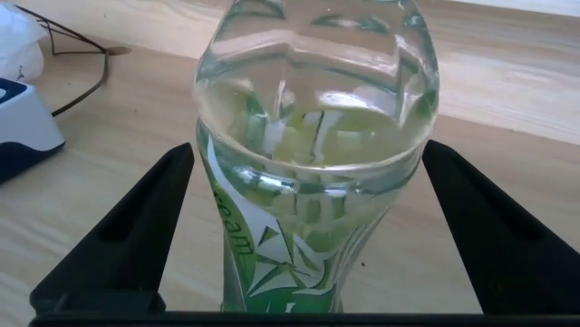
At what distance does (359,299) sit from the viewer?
212 millimetres

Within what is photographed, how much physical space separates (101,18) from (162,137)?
0.402 metres

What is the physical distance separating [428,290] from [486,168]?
0.617 feet

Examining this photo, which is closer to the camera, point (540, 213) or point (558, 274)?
point (558, 274)

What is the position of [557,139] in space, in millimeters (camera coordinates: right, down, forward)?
(353, -31, 388)

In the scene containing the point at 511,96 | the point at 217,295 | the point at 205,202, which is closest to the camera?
the point at 217,295

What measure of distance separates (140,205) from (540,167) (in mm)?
420

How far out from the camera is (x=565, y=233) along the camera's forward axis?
0.887 ft

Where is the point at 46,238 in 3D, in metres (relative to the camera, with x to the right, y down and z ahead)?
(-0.188, 0.059, 0.232)

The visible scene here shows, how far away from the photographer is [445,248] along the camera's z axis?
249 mm

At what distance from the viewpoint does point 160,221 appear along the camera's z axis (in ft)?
0.293

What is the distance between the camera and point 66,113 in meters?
0.372

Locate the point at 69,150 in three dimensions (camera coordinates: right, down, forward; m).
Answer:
(-0.232, -0.014, 0.316)

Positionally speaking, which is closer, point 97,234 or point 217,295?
point 97,234

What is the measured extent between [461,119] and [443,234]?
0.227 m

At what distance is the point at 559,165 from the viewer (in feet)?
1.136

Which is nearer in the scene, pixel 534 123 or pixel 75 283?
pixel 75 283

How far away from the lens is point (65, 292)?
0.062 meters

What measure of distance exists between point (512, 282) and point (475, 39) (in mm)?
376

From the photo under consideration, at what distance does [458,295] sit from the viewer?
0.720 feet

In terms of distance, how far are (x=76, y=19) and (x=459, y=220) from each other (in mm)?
759

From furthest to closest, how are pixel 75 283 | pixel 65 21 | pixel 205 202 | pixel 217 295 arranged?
1. pixel 65 21
2. pixel 205 202
3. pixel 217 295
4. pixel 75 283

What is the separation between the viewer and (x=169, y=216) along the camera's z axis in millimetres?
96
